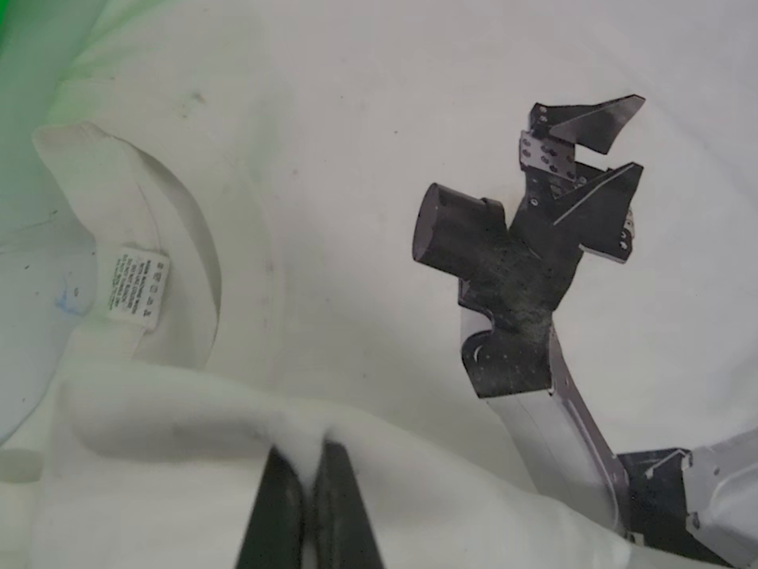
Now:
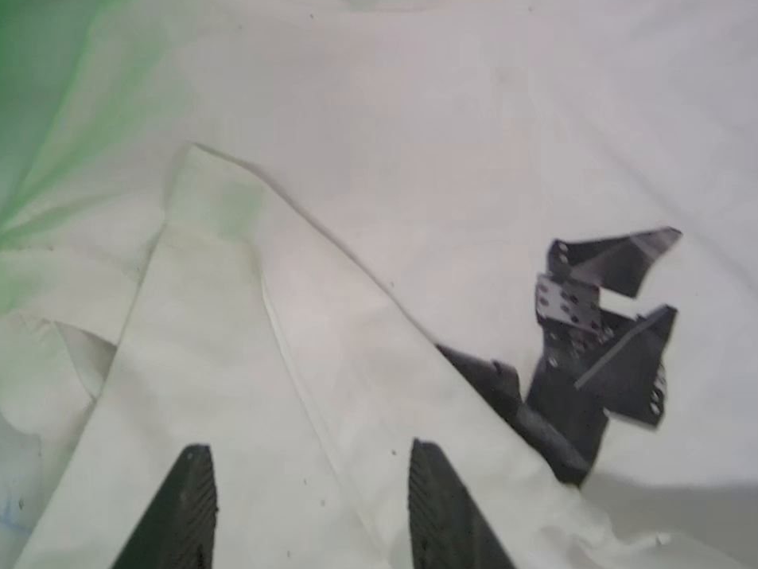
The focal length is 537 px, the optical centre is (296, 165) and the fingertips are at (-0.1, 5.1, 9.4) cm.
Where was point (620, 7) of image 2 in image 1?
out of view
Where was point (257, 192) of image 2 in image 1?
[284, 47]
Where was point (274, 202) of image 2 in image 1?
[298, 56]
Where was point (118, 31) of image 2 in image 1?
out of view
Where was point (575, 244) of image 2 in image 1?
[553, 107]
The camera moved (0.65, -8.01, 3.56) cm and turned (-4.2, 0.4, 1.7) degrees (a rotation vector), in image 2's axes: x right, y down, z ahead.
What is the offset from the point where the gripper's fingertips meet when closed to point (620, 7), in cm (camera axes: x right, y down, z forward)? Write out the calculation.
Match in image 1: out of view, so can't triangulate
Estimated depth ≈ 23.8 cm
Right of the camera ≈ 14.3 cm
Down from the camera ≈ -6.6 cm
From the fingertips = (right, down, depth) − fingertips = (14.3, -6.6, 23.8) − (-0.1, 5.1, 9.4) = (14.4, -11.7, 14.4) cm
Is that point where the fingertips would close? no
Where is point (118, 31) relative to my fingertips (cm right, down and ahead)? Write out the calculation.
Match in image 1: out of view, so can't triangulate
Estimated depth ≈ 22.3 cm
Right of the camera ≈ -7.4 cm
Down from the camera ≈ -5.2 cm
From the fingertips = (right, down, depth) − fingertips = (-7.4, -5.2, 22.3) − (-0.1, 5.1, 9.4) = (-7.3, -10.3, 12.9) cm
Is that point where the fingertips would close? no
